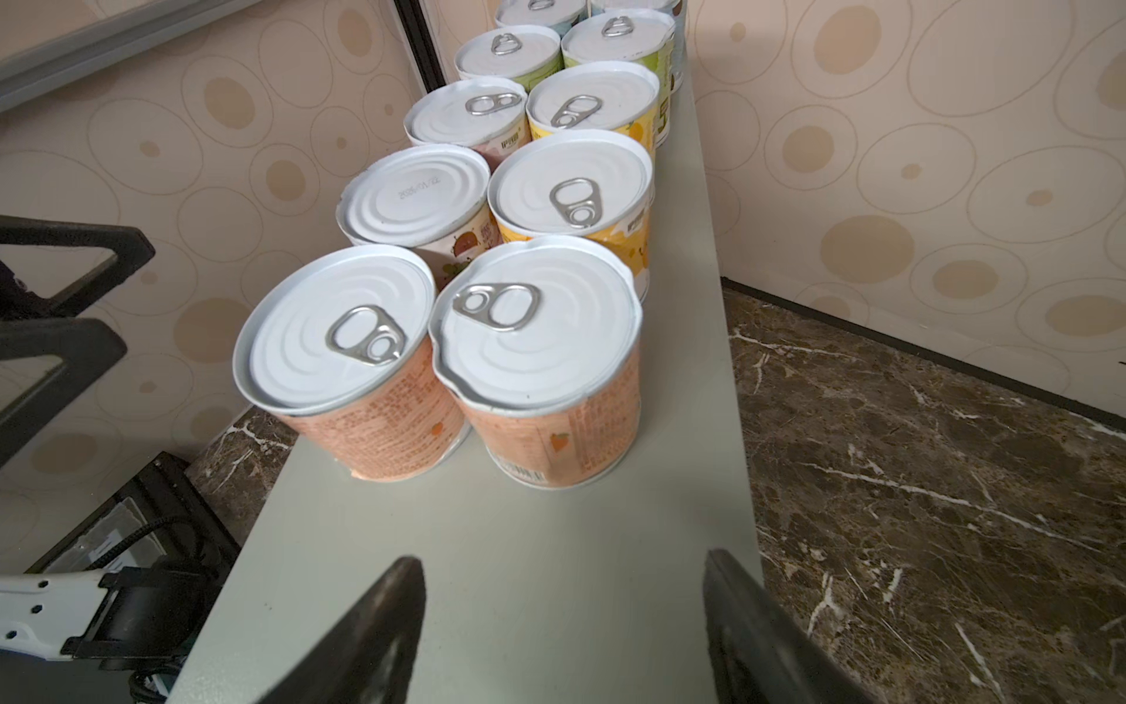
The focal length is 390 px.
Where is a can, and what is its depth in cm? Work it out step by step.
Pixel: (537, 318)
Opposite edges: (438, 377), (638, 351)
Apparent span = √((638 - 438)² + (377 - 351)²) = 202 px
True span ≈ 6.5 cm
Distance = focal length · true span / apparent span = 390 · 6.5 / 202 = 12.5 cm
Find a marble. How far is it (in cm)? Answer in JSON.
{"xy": [940, 494], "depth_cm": 45.5}
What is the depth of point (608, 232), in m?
0.161
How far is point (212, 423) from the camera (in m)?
0.677
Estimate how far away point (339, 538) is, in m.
0.164
